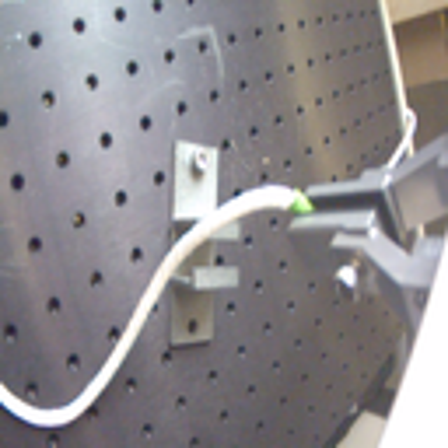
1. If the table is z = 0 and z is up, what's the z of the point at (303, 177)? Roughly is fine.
0 cm
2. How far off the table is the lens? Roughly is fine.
19 cm
